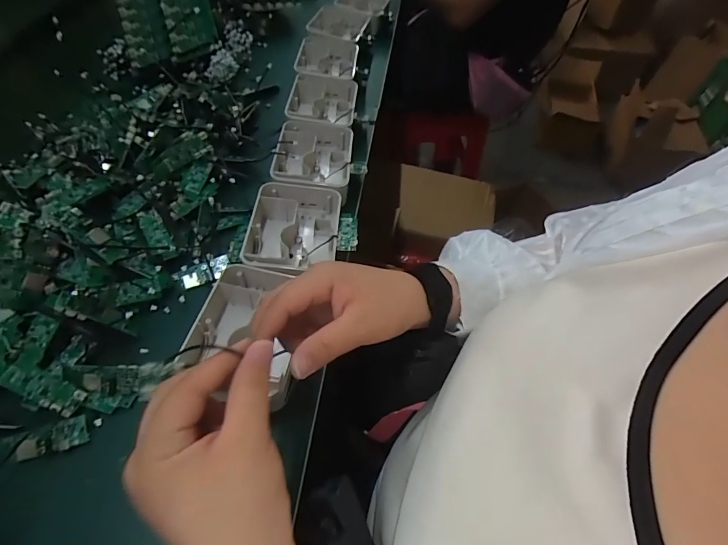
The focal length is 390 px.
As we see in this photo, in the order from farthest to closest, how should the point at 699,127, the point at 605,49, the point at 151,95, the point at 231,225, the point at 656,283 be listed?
the point at 605,49, the point at 699,127, the point at 151,95, the point at 231,225, the point at 656,283

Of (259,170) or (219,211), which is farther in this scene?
(259,170)

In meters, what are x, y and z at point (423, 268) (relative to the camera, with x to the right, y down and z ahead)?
(0.050, -0.003, 0.331)

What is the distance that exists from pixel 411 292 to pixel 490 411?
10.2 cm

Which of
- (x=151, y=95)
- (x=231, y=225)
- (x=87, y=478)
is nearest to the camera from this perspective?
(x=87, y=478)

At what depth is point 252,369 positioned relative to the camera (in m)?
0.232

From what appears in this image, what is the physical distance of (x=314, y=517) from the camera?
0.768ft

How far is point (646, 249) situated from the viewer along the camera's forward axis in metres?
0.231

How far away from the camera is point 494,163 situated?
1623mm

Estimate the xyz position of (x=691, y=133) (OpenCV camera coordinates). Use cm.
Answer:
(138.3, -58.6, 164.9)

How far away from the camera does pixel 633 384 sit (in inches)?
7.41

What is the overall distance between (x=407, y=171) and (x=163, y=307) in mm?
764

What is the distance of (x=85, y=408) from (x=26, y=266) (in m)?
0.134

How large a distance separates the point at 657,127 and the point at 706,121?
14.12 inches

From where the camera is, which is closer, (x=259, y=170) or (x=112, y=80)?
(x=259, y=170)

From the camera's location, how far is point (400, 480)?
33.3 centimetres

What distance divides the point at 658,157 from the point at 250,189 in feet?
5.521

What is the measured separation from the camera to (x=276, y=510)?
202 mm

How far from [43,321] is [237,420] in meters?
0.255

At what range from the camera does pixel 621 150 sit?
1688mm

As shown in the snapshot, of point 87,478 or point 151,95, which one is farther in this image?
point 151,95

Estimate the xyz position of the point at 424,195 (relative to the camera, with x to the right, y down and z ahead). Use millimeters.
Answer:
(164, -209, 1061)

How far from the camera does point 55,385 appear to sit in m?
0.333
